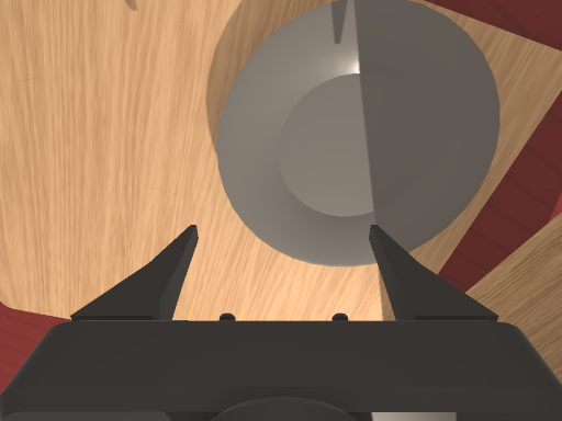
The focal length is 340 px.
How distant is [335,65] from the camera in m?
0.183

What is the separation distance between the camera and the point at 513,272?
1.208 metres

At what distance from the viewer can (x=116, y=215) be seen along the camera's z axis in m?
0.237

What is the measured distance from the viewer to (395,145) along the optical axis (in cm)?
20.9

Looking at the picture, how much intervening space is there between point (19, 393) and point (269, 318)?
219mm

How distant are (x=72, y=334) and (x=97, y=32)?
0.160 metres

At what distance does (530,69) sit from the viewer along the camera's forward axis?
0.630ft

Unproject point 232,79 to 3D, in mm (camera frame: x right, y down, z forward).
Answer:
(-28, -74, 193)

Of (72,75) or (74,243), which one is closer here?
(72,75)

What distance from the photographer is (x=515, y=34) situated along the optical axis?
183 millimetres

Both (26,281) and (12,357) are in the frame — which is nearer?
(26,281)

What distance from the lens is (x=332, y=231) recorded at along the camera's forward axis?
0.234 m

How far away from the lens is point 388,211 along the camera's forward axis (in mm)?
230

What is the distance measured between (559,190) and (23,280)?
0.396 m

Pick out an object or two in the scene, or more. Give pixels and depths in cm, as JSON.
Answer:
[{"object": "plate", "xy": [358, 129], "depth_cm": 20.4}]

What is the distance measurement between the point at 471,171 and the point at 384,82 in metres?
0.077

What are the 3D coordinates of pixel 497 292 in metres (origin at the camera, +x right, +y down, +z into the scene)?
(0.794, 0.300, 1.254)

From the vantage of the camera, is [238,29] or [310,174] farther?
[310,174]
